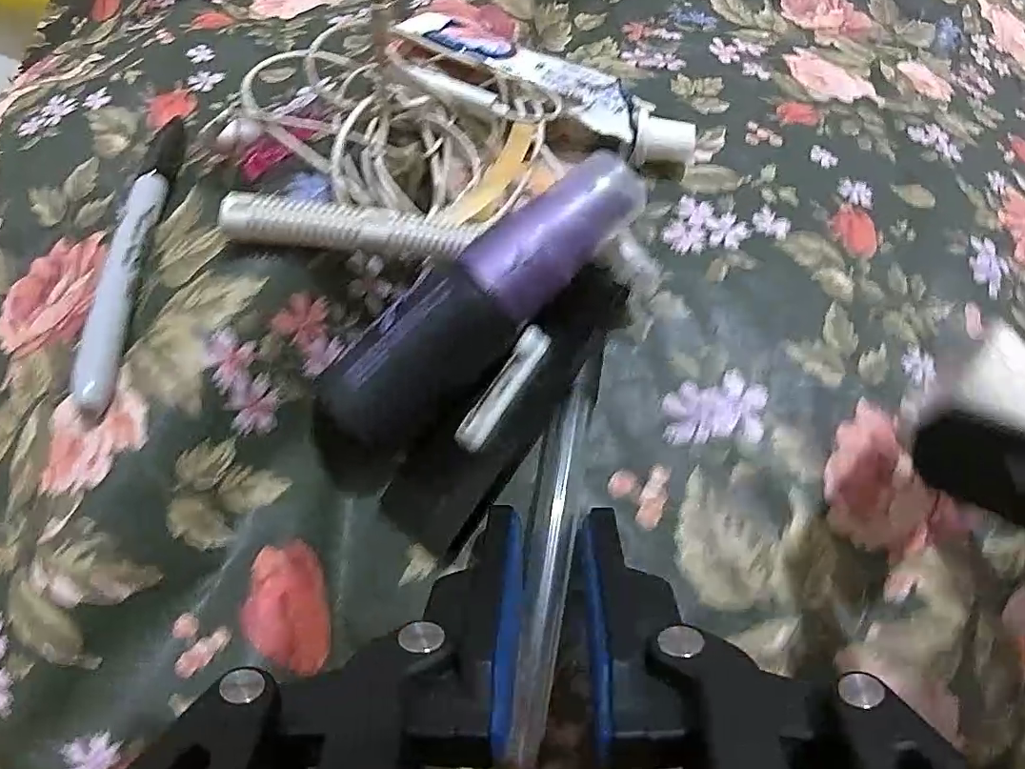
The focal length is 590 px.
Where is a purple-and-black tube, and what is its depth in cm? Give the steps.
Location: (490, 292)
Edge pixels: (443, 262), (517, 336)
Span in pixels = sqrt((517 - 443)^2 + (336 - 262)^2) = 105 px
True span ≈ 2.3 cm
Distance from the camera = focal length * true span / span in pixels = 590 * 2.3 / 105 = 12.9 cm
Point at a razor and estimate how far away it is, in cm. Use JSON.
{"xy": [356, 230], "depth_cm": 12.6}
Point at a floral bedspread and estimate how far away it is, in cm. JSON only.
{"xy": [890, 168], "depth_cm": 19.7}
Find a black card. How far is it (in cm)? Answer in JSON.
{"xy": [499, 415], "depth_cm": 12.7}
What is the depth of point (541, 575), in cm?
11.8
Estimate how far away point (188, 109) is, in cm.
17.3
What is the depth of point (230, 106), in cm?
17.6
